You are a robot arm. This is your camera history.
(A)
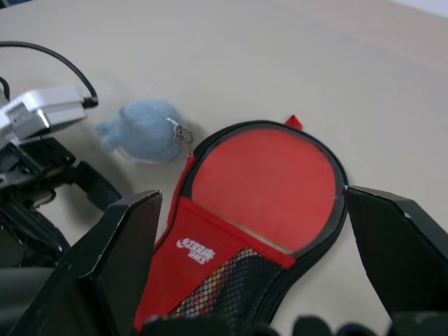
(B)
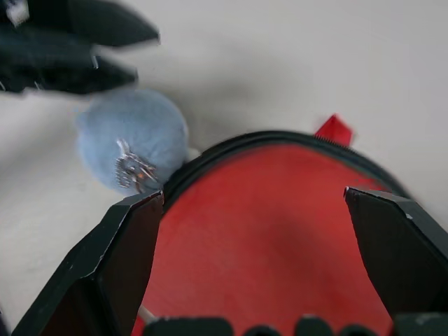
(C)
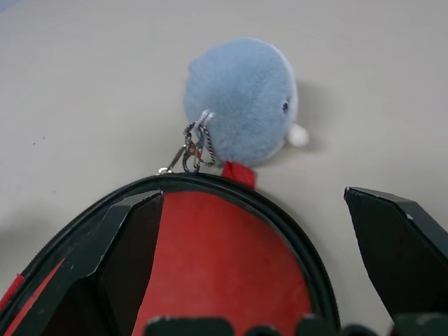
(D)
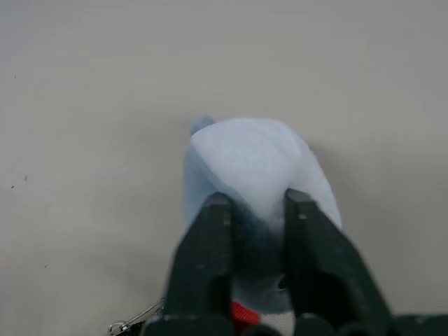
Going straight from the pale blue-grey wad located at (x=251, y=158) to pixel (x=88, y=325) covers 13.0 centimetres.
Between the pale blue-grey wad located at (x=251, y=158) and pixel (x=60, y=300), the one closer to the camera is the pale blue-grey wad located at (x=251, y=158).
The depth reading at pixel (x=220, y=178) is 8.6 centimetres.
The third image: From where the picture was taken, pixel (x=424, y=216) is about 7.1 centimetres away.
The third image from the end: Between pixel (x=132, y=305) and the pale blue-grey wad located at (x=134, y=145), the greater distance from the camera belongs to the pale blue-grey wad located at (x=134, y=145).
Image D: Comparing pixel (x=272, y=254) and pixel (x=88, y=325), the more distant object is pixel (x=88, y=325).
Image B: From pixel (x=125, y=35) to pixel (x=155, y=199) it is 11.2 centimetres.
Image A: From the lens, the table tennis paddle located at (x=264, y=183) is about 29.7 centimetres away.
